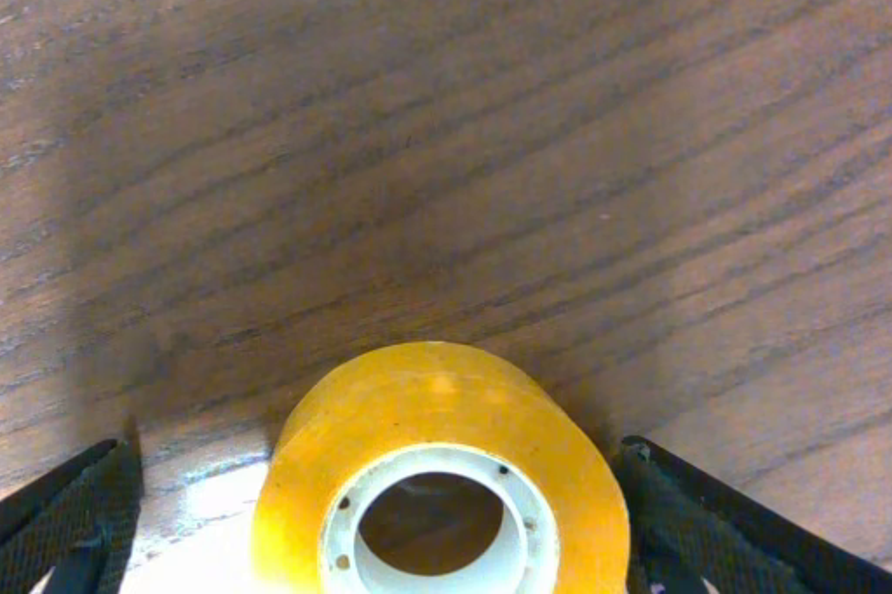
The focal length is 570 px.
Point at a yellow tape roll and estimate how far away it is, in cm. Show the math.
Position in the image: (429, 408)
Opposite edges: (270, 468), (608, 468)
Size in pixels = 608 - 270 = 338 px
Actual size ≈ 4.7 cm
Distance from the camera = focal length × actual size / size in pixels = 570 × 4.7 / 338 = 7.9 cm
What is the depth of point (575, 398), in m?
0.096
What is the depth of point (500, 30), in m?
0.088
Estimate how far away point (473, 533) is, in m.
0.099
